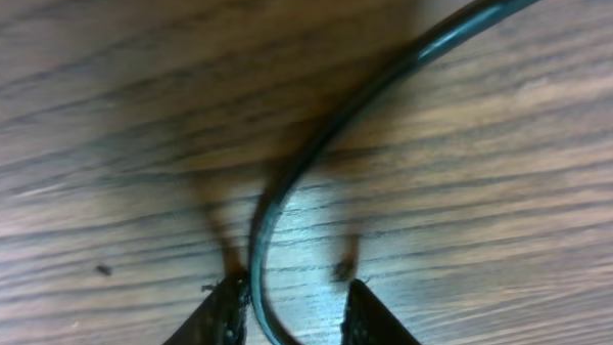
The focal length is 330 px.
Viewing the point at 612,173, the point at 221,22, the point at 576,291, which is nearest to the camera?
the point at 221,22

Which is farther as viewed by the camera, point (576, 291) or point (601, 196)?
point (576, 291)

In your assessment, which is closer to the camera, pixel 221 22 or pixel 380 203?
pixel 221 22

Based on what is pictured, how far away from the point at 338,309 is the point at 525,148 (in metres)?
0.07

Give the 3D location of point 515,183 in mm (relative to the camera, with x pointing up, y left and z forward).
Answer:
(-3, -53, 84)

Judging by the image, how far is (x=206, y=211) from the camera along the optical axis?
8.3 cm

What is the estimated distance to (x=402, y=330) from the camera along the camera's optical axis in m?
0.06

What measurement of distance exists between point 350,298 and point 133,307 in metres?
0.07

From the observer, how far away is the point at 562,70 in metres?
0.07

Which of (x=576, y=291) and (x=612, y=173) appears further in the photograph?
(x=576, y=291)

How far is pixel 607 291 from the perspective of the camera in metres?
0.11

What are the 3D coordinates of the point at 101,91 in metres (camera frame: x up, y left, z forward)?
(0.016, 0.042, 0.066)

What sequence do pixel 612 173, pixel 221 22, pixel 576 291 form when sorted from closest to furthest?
pixel 221 22 → pixel 612 173 → pixel 576 291

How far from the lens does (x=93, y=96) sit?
0.219 ft

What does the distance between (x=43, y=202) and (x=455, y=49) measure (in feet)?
0.33

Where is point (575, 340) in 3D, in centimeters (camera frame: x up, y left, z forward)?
(-6.2, -9.9, 12.3)

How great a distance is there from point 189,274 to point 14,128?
0.178ft

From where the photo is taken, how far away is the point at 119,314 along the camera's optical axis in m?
0.10

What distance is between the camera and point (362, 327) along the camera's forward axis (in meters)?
0.08

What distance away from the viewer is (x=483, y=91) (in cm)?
7.1

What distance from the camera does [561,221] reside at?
0.303 feet

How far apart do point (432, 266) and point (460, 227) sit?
0.01 metres
